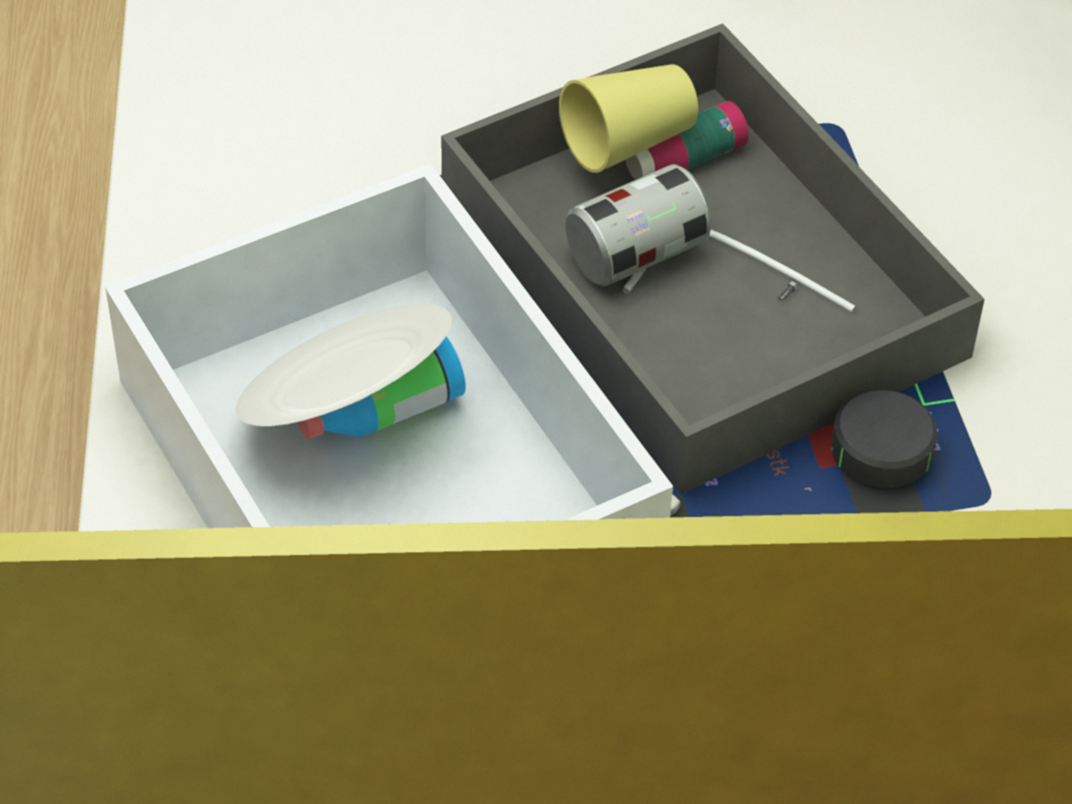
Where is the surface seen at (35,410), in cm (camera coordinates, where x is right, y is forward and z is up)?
(-58.4, 304.2, -1.0)

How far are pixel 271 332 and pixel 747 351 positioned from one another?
41.2 cm

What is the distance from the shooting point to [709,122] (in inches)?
93.41

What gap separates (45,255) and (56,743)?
1.691 m

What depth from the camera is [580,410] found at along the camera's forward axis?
2.092 m

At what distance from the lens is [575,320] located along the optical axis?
2.206 meters

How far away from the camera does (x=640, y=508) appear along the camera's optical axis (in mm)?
2005

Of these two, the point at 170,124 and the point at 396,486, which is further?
the point at 170,124

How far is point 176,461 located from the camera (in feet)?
7.007

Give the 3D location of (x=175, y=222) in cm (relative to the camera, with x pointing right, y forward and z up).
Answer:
(-32.4, 234.5, 16.1)

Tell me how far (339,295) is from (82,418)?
851mm

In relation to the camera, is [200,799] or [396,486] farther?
[396,486]

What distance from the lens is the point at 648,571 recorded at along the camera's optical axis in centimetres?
147.6

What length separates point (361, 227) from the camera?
2.223 m

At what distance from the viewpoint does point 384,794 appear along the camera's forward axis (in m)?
1.646

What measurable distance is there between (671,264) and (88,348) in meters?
1.025

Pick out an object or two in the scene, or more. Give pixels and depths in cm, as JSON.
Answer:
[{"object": "plate", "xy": [343, 364], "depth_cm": 215.2}, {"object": "bottle", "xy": [695, 142], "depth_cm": 236.4}]
